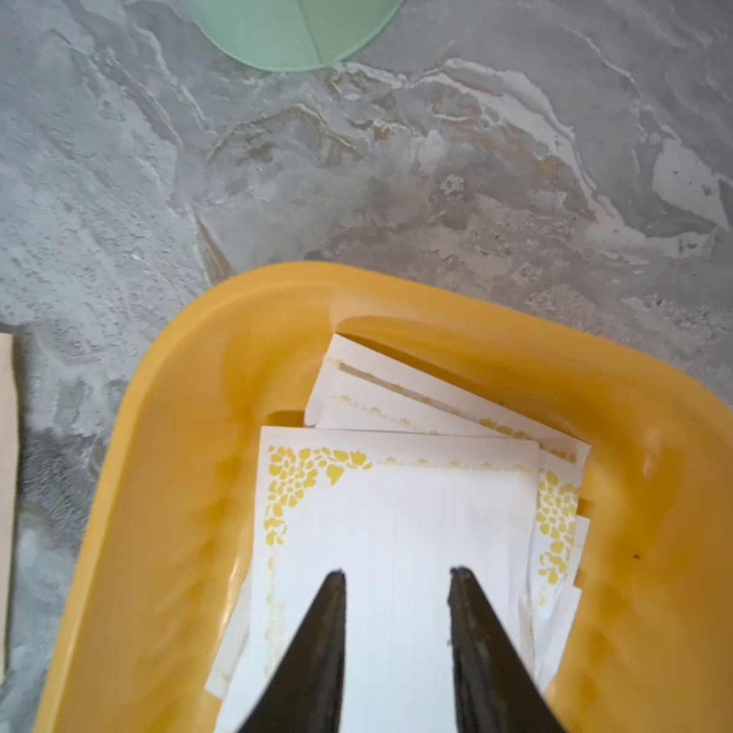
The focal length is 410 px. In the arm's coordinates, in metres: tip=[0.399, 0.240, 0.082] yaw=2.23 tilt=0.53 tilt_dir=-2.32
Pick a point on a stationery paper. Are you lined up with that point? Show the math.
Stationery paper: at (391, 507)
Where the gripper would land: (420, 519)
Gap right in the picture ≈ -0.010 m
Gap up in the picture ≈ 0.003 m
Picture right, in the arm's axes = (cos(yaw), sin(yaw)) = (cos(2.23), sin(2.23)) = (-0.612, 0.790)
Picture up, in the arm's axes = (-sin(yaw), cos(yaw)) = (-0.790, -0.612)
Move = gap right × picture right + gap up × picture up = -0.010 × (-0.612, 0.790) + 0.003 × (-0.790, -0.612) = (0.004, -0.010) m
New position = tip + move = (0.399, 0.240) + (0.004, -0.010) = (0.403, 0.230) m
Length of the move = √(0.004² + (-0.010)²) = 0.011 m
Lined up (within 0.02 m)? 0.011 < 0.02, so yes
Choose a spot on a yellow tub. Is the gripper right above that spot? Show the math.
Yellow tub: at (689, 617)
Where the gripper would land: (420, 519)
Gap right in the picture ≈ 0.078 m
Gap up in the picture ≈ -0.016 m
Picture right, in the arm's axes = (cos(yaw), sin(yaw)) = (cos(2.23), sin(2.23)) = (-0.612, 0.790)
Picture up, in the arm's axes = (-sin(yaw), cos(yaw)) = (-0.790, -0.612)
Move = gap right × picture right + gap up × picture up = 0.078 × (-0.612, 0.790) + (-0.016) × (-0.790, -0.612) = (-0.035, 0.071) m
New position = tip + move = (0.399, 0.240) + (-0.035, 0.071) = (0.364, 0.311) m
Length of the move = √((-0.035)² + 0.071²) = 0.079 m
Lined up (within 0.02 m)? 0.079 ≥ 0.02, so no
